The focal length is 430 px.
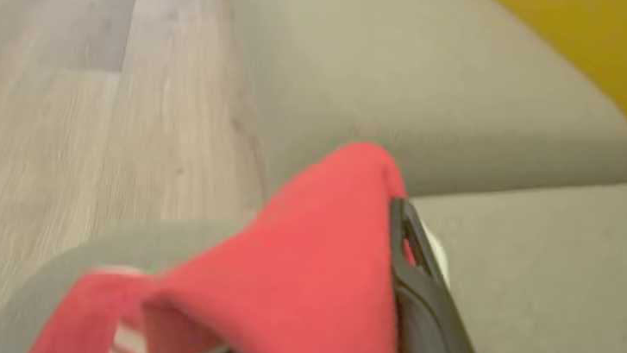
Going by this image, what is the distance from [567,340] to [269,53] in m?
0.608

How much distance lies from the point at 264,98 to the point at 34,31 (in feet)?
2.460

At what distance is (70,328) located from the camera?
206 millimetres

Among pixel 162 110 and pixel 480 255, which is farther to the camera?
pixel 162 110

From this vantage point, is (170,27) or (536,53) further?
(170,27)

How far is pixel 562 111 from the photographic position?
0.602 m

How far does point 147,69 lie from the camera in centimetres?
110.3

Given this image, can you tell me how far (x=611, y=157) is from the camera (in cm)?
61.5

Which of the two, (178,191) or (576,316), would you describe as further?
(178,191)

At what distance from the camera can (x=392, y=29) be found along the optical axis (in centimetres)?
67.2

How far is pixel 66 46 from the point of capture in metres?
1.108

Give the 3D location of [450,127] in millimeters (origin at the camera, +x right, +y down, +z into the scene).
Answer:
(171, -60, 519)

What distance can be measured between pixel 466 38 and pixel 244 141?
0.514 metres

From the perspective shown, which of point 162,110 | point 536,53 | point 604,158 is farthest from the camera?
point 162,110

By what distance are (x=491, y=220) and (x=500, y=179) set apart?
184 mm

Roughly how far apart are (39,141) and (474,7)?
89.1 centimetres

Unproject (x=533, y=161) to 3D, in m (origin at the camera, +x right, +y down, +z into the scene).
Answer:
(0.300, -0.018, 0.556)

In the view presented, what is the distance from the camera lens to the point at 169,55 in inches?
46.00

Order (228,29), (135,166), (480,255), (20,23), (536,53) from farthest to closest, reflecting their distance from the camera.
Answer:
(228,29), (20,23), (135,166), (536,53), (480,255)

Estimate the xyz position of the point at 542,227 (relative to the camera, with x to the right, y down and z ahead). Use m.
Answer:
(0.221, 0.051, 0.395)

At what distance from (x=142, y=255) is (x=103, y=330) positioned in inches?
4.67

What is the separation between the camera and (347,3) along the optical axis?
724mm

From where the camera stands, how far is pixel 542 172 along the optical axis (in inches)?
22.49
